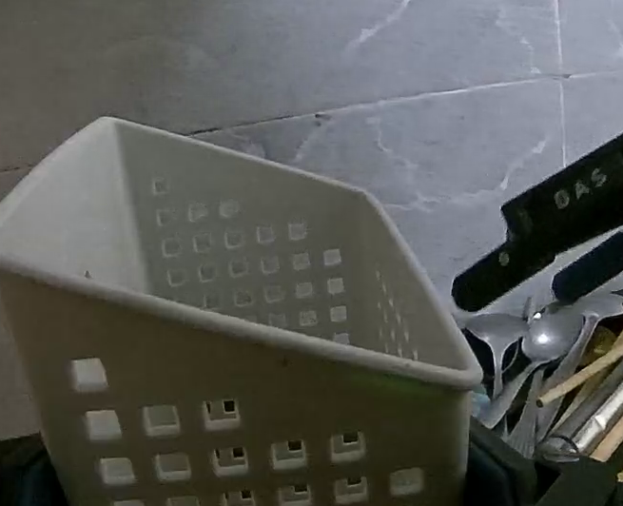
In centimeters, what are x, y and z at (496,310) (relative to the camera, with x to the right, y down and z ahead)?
(11.4, 3.5, 42.7)

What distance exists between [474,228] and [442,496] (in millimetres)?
309

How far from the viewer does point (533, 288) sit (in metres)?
0.433

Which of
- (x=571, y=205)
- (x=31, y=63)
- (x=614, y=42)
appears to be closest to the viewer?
(x=571, y=205)

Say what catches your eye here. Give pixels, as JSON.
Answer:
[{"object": "white perforated basket", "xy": [242, 359]}]

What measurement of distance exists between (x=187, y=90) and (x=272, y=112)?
0.045m

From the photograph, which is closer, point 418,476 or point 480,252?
point 418,476

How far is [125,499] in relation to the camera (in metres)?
0.116

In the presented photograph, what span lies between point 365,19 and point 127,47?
0.121 meters

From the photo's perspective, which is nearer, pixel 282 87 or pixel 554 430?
pixel 554 430

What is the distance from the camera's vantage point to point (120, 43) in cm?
32.2

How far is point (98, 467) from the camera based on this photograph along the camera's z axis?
0.113m

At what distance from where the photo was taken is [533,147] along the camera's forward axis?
0.405 metres

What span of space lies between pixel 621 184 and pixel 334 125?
157mm

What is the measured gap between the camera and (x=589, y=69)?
1.316 feet

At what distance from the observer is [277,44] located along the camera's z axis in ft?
1.128

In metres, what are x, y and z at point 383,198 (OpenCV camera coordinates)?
(0.040, -0.030, 0.387)

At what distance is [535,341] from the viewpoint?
386mm
